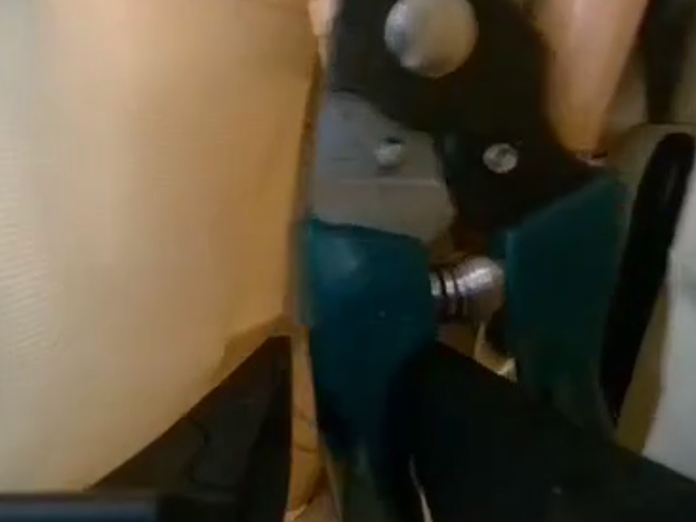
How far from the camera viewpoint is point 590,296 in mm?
96

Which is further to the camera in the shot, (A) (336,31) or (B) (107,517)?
(A) (336,31)

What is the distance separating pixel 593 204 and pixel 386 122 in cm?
3.3

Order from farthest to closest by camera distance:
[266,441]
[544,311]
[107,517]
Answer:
1. [544,311]
2. [266,441]
3. [107,517]

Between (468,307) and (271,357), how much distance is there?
0.099ft

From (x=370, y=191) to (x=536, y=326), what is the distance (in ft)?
0.11

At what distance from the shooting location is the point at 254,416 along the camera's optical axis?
0.241 ft

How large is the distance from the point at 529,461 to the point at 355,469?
0.04m

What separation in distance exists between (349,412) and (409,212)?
0.099 feet

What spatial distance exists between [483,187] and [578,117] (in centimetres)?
1.7

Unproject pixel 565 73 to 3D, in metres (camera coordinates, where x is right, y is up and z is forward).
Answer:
(0.030, 0.026, 0.089)

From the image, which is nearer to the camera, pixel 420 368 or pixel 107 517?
pixel 107 517

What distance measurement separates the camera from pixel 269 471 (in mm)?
76

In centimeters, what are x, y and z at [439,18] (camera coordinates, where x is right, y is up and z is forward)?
(1.2, 3.2, 8.2)

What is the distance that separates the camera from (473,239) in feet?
0.30

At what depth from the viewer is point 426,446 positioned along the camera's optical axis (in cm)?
9.4

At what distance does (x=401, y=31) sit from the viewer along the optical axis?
0.266ft

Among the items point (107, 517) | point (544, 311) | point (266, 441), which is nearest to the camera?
point (107, 517)

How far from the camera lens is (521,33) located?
0.09 m

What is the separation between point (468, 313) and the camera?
93mm

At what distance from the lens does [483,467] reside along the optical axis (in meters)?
0.07

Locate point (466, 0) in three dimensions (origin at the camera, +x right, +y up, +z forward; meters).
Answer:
(0.015, 0.034, 0.083)
